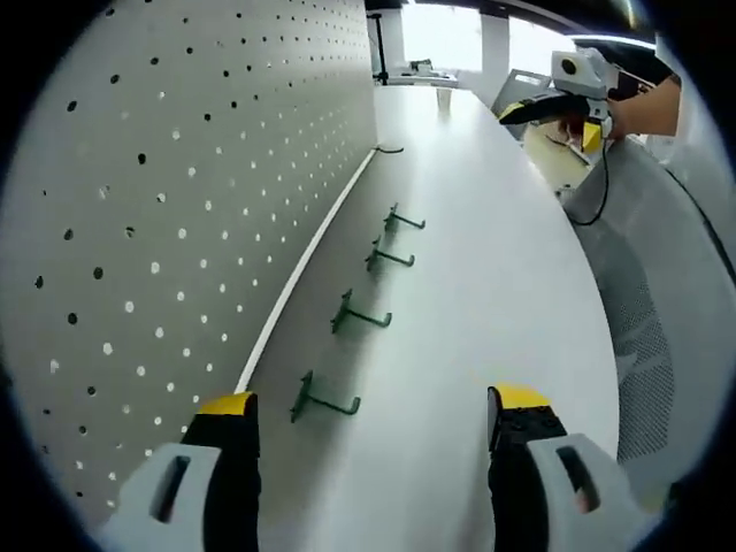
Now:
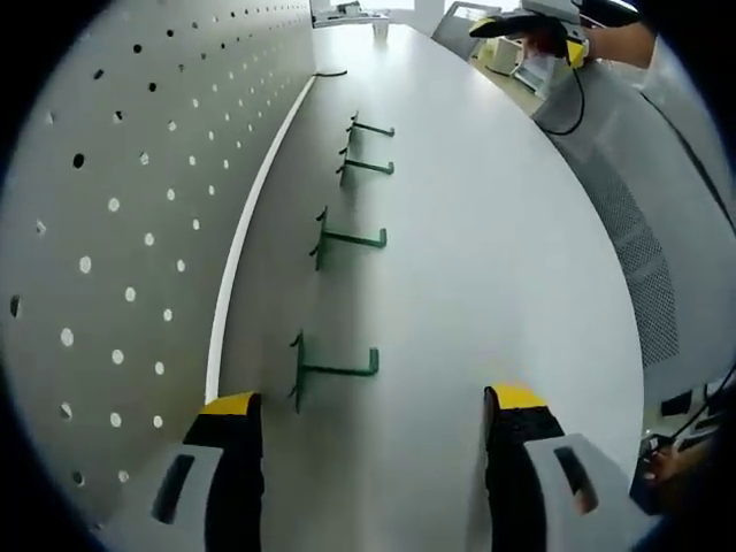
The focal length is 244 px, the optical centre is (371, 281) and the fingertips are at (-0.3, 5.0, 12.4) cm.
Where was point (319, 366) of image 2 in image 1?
[318, 398]
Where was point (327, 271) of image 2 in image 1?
[340, 336]
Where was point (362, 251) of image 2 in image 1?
[369, 328]
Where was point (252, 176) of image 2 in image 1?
[294, 260]
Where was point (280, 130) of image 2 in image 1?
[330, 209]
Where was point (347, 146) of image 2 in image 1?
[381, 236]
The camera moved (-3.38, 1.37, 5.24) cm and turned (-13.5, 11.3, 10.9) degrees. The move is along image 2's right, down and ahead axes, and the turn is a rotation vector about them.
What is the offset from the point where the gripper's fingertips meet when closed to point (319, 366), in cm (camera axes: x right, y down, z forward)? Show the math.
Match in image 1: (318, 398)
Lens distortion: small
Corrected for the turn = (318, 398) rotated by (13.5, -11.3, -10.9) degrees = (289, 350)
Shift in x = 289 - 319 = -30 px
Pixels from centre = 289 - 371 = -82 px
Depth = (focal length * move right - pixels from centre * move ahead) / shift = (244 * (-3.38) - (-82) * 5.24) / (-30) = (-824.72 - (-429.68)) / (-30) = -395.04 / (-30) = 13.2 cm
Right of the camera ~ -3.0 cm
Down from the camera ~ 4.9 cm
Offset = (right, down, depth) - fingertips = (-3.0, 4.9, 13.2) - (-0.3, 5.0, 12.4) = (-2.7, -0.1, 0.8) cm
Between the fingers? maybe
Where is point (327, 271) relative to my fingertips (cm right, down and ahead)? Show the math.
Match in image 1: (340, 336)
Lens distortion: small
Corrected for the turn = (340, 336) rotated by (13.5, -11.3, -10.9) degrees = (297, 288)
Shift in x = 297 - 327 = -30 px
Pixels from centre = 297 - 371 = -74 px
Depth = (focal length * move right - pixels from centre * move ahead) / shift = (244 * (-3.38) - (-74) * 5.24) / (-30) = (-824.72 - (-387.76)) / (-30) = -436.96 / (-30) = 14.6 cm
Right of the camera = (x - centre x) * depth / focal length = (327 - 371) * 14.6 / 244 = -2.6 cm
Down from the camera = (y - centre y) * depth / focal length = (271 - 281) * 14.6 / 244 = -0.6 cm
Offset = (right, down, depth) - fingertips = (-2.6, -0.6, 14.6) - (-0.3, 5.0, 12.4) = (-2.3, -5.6, 2.2) cm
Between the fingers? no
